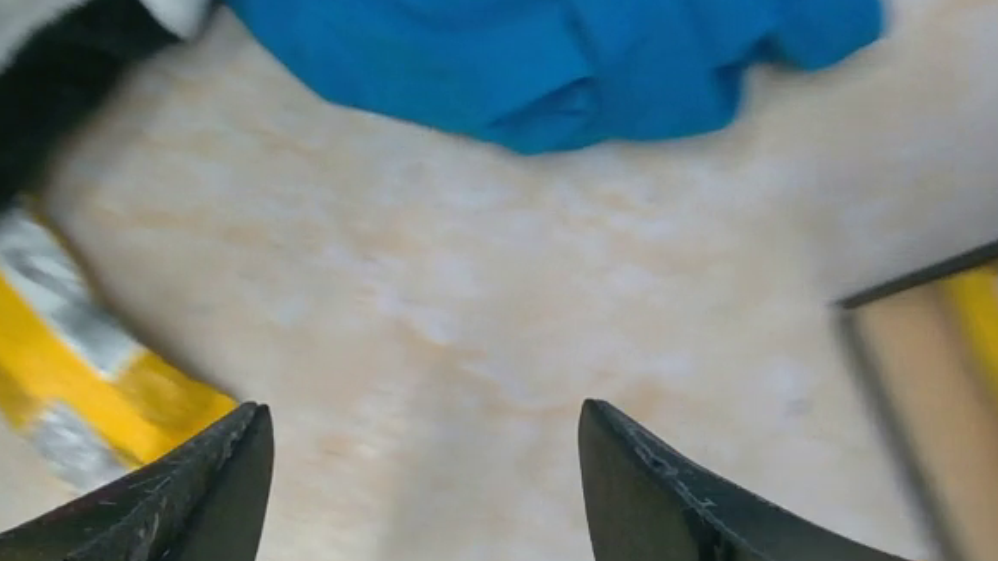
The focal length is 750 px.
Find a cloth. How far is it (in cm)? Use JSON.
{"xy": [529, 23], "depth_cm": 24.0}
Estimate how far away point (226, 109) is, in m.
0.297
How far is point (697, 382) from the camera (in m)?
0.270
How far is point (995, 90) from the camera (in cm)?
28.6
